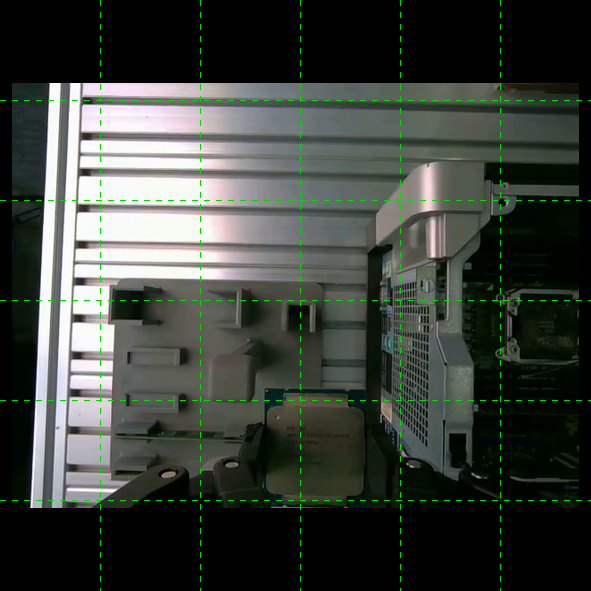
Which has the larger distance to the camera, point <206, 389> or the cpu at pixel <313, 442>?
Point <206, 389>.
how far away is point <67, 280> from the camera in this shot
376 millimeters.
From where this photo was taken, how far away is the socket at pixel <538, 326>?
347 millimeters.
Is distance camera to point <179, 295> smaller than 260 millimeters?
Nope.
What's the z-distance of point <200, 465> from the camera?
359 millimeters.
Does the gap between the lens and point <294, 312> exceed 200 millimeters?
Yep.
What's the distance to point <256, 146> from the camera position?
379 millimeters.
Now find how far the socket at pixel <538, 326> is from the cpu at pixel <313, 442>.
309 millimeters.
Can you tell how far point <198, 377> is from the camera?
365 millimeters.
